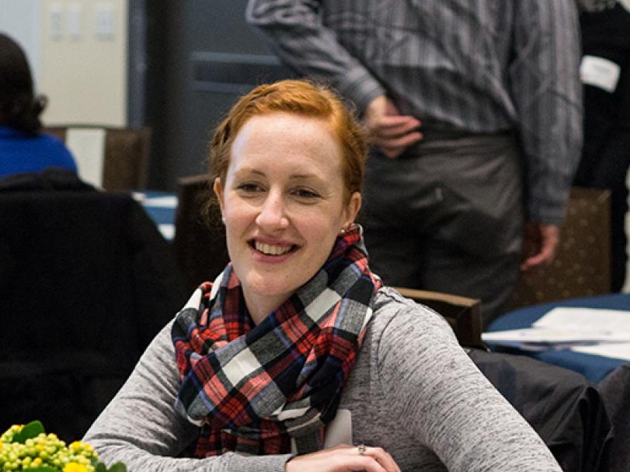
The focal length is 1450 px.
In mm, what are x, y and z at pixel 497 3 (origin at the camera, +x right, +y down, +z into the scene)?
(425, -542, 3378)

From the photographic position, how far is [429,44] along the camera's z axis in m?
3.33

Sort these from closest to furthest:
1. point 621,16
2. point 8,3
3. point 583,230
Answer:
point 583,230 → point 621,16 → point 8,3

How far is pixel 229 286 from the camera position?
2.09 meters

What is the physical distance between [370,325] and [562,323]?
4.24 ft

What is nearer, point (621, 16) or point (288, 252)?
point (288, 252)

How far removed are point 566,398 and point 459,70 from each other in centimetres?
144

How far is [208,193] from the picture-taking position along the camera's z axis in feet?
7.91

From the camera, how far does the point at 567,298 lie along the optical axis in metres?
4.02

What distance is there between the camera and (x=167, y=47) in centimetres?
828

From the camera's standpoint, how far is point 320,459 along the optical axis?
1.87 metres

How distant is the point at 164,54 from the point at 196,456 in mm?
6416

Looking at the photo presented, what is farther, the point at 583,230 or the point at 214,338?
the point at 583,230

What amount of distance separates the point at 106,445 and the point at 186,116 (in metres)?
6.24

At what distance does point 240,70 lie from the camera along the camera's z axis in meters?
7.80

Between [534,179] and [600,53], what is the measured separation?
1.56 meters

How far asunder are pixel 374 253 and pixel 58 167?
3.16ft

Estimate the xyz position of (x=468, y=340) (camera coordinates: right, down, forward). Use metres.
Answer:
(0.27, 0.19, 2.57)

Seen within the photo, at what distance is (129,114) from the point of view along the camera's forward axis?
329 inches

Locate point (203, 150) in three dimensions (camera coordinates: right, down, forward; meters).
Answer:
(-0.61, -0.47, 8.01)

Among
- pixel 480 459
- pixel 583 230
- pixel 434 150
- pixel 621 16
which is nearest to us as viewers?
pixel 480 459

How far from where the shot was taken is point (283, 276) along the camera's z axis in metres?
2.01

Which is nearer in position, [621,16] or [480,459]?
[480,459]
